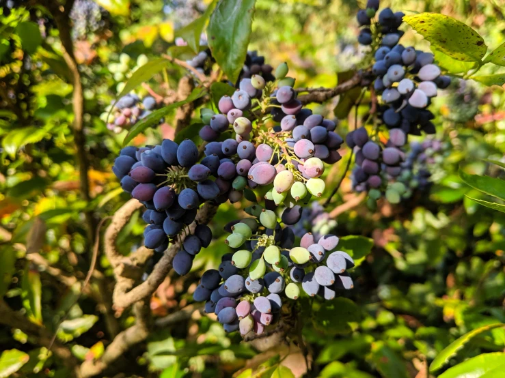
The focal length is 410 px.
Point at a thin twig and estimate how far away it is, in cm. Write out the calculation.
Location: (86, 279)
Edge pixels: (49, 349), (109, 216)
Size in the image = sqrt((109 - 49)^2 + (349 - 216)^2) = 146 px
Physical size ≈ 10.8 cm
Depth = focal length * physical size / size in the image = 410 * 10.8 / 146 = 30.3 cm
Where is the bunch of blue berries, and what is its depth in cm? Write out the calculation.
Location: (270, 272)
Edge pixels: (195, 298), (344, 252)
Size in the image = sqrt((344 - 195)^2 + (298 - 252)^2) = 156 px
Physical size ≈ 7.9 cm
Depth = focal length * physical size / size in the image = 410 * 7.9 / 156 = 20.8 cm
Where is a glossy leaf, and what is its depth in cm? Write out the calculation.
Location: (160, 114)
Edge pixels: (123, 140), (204, 89)
Size in the image = sqrt((204 - 123)^2 + (140 - 89)^2) = 96 px
Physical size ≈ 5.2 cm
Depth = focal length * physical size / size in the image = 410 * 5.2 / 96 = 22.2 cm
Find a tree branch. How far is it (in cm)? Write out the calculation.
Location: (158, 270)
Edge pixels: (113, 297), (216, 205)
Size in the image = sqrt((216 - 113)^2 + (297 - 205)^2) = 138 px
Physical size ≈ 7.9 cm
Depth = focal length * physical size / size in the image = 410 * 7.9 / 138 = 23.5 cm
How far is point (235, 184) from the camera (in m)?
0.19
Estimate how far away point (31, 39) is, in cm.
30.2
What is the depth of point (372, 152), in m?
0.26
